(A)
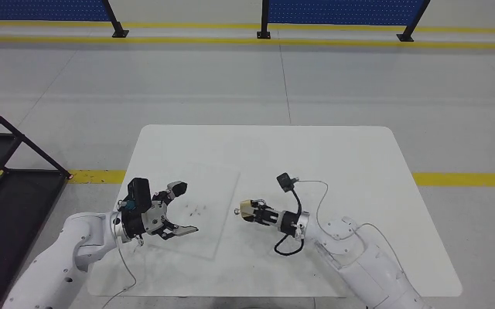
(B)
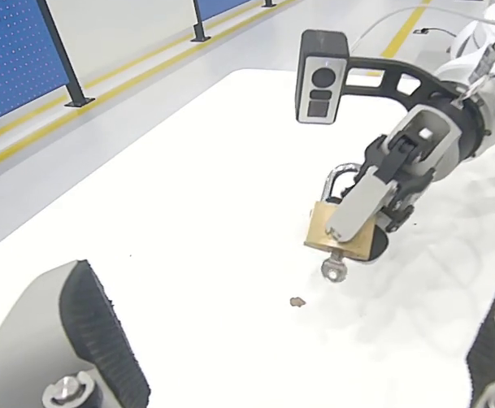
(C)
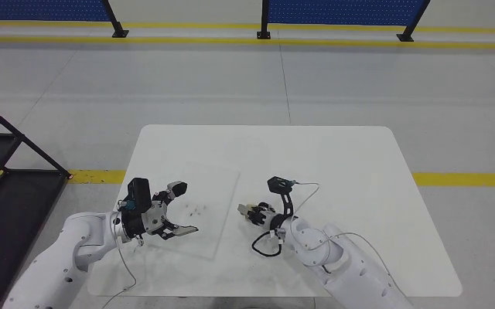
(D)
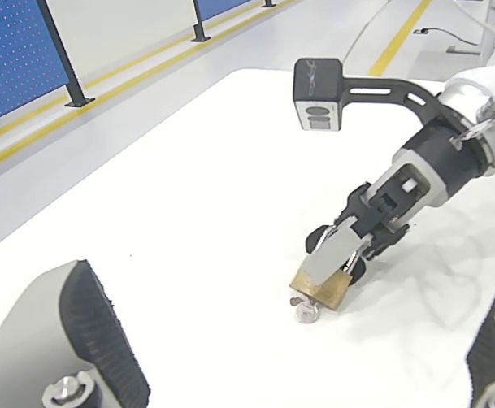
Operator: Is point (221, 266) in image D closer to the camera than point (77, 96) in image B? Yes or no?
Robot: yes
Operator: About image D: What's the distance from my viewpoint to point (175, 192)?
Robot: 0.506 m
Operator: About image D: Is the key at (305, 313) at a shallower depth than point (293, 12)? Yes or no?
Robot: yes
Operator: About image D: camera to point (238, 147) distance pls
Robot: 0.587 m
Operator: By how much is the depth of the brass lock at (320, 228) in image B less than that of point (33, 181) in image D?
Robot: 1.663 m
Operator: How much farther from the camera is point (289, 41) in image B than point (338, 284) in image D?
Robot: 3.119 m
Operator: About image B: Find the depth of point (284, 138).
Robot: 0.590 m
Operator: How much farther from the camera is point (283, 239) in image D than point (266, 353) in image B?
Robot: 0.112 m
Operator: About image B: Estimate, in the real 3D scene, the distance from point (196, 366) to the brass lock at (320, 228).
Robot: 0.143 m
